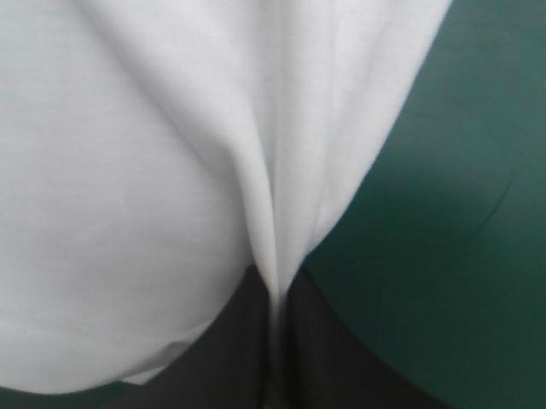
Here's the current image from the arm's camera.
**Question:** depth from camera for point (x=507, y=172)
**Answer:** 9.7 cm

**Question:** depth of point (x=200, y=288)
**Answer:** 11.9 cm

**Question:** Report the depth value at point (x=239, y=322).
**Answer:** 8.7 cm

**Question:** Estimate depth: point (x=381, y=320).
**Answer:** 11.5 cm

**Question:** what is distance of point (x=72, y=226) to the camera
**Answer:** 11.5 cm

